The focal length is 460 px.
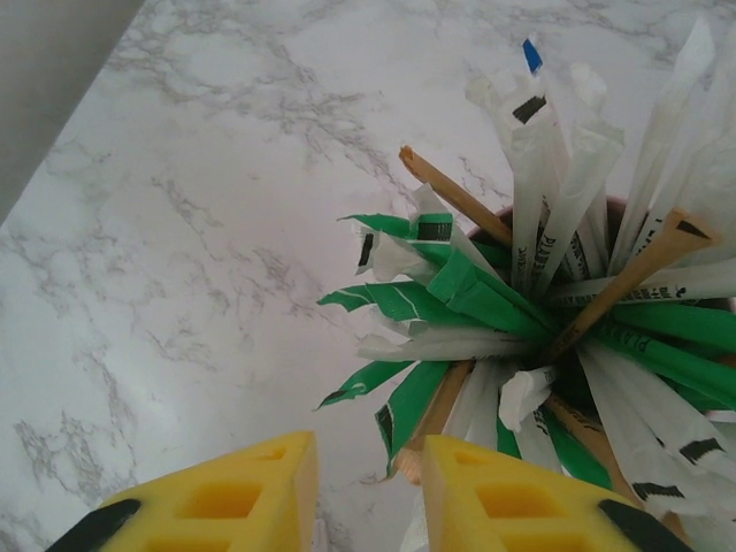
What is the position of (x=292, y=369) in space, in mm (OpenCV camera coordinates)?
(-59, 71, 357)

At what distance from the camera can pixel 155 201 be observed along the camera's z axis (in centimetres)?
42.7

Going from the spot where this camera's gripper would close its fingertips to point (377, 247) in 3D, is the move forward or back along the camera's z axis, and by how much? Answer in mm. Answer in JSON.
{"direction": "forward", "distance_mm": 27}

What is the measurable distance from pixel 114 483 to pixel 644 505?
1.346 feet

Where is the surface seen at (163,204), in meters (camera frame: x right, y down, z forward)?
(-0.192, -0.071, 0.424)

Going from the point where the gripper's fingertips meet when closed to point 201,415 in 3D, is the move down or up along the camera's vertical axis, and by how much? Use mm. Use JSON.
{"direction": "down", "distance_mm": 76}

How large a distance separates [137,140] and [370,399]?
34.3 cm

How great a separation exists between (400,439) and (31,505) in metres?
0.443

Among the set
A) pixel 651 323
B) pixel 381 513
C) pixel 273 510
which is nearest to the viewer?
pixel 273 510

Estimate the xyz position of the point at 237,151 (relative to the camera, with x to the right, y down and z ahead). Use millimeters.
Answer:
(-119, -117, 413)

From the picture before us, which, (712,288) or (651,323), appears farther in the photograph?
(651,323)

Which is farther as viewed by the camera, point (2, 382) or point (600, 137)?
point (2, 382)

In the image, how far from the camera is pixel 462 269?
12.5 centimetres

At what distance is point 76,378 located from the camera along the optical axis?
1.353 ft

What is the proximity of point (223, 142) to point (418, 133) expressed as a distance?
0.182 metres

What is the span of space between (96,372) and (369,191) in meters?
0.295

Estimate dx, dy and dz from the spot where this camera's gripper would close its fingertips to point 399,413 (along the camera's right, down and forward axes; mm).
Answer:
(8, 1, 30)

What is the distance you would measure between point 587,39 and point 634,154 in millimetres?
101

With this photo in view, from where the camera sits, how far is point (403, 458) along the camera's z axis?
0.390ft

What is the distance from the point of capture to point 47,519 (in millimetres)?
391

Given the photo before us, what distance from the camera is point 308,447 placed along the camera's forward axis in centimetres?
8.2

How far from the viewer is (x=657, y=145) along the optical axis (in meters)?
0.126

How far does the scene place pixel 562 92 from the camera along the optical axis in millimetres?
342

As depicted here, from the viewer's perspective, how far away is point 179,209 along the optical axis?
41.7cm

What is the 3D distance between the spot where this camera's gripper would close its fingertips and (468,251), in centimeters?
6.6

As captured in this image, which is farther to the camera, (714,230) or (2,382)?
(2,382)

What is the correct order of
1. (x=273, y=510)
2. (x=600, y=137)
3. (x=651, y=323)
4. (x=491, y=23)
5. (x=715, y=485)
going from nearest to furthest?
(x=273, y=510)
(x=715, y=485)
(x=600, y=137)
(x=651, y=323)
(x=491, y=23)
